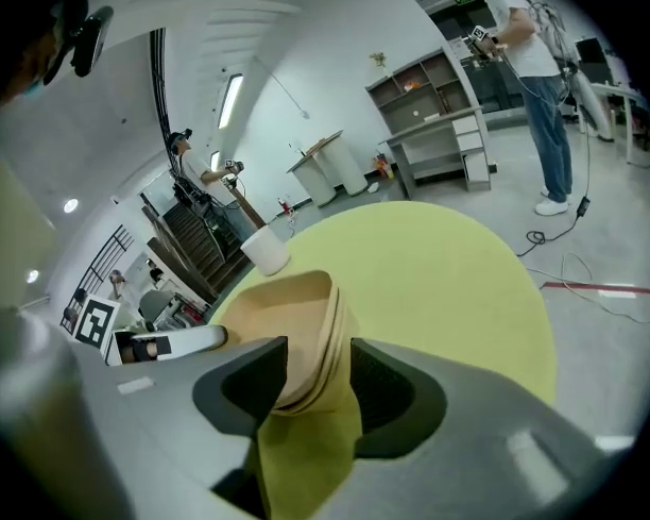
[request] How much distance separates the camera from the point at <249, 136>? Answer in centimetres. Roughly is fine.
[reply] 249 cm.
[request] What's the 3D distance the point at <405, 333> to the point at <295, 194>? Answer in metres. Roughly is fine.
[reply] 3.34 m.
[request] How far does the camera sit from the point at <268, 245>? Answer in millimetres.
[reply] 326 mm.
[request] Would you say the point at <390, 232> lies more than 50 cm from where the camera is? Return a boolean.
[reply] False
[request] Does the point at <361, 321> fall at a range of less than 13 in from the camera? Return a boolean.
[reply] True
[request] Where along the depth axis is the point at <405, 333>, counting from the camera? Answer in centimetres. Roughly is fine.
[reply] 11 cm.
